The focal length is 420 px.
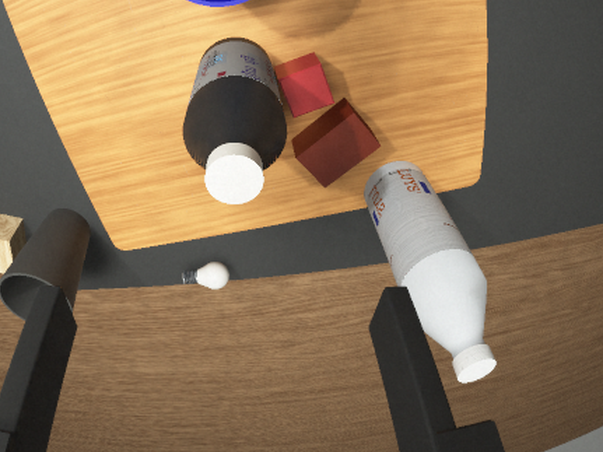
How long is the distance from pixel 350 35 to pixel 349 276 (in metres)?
1.17

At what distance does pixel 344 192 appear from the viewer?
1.440 ft

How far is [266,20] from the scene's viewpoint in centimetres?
31.7

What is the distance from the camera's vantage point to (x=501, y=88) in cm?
38.4

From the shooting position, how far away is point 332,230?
0.47 metres

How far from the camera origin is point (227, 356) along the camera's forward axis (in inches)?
66.43

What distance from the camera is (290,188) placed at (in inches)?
16.81

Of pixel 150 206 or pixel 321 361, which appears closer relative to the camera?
pixel 150 206

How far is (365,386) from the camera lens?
6.544 ft

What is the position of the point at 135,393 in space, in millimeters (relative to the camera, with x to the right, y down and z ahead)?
(-795, 856, 1863)

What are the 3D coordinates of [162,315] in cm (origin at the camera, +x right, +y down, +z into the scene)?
(-50.7, 34.1, 148.3)

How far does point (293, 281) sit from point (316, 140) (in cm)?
110.8

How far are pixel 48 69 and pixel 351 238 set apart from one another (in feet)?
1.20

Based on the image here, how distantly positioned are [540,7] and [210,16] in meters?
0.32

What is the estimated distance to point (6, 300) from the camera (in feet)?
1.10
